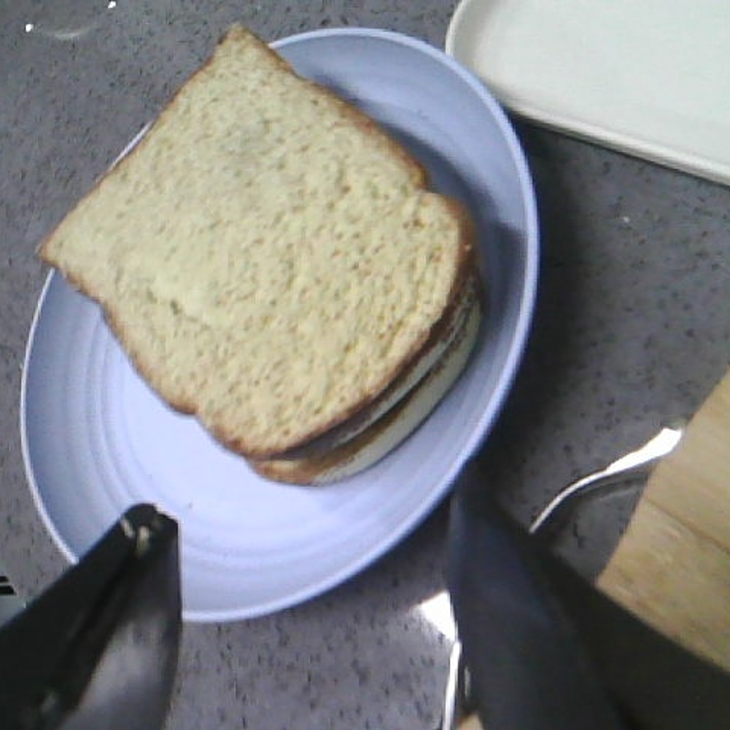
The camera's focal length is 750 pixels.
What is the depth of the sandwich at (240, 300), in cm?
22.7
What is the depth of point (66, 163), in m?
0.42
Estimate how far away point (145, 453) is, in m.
0.30
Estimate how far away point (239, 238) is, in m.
0.24
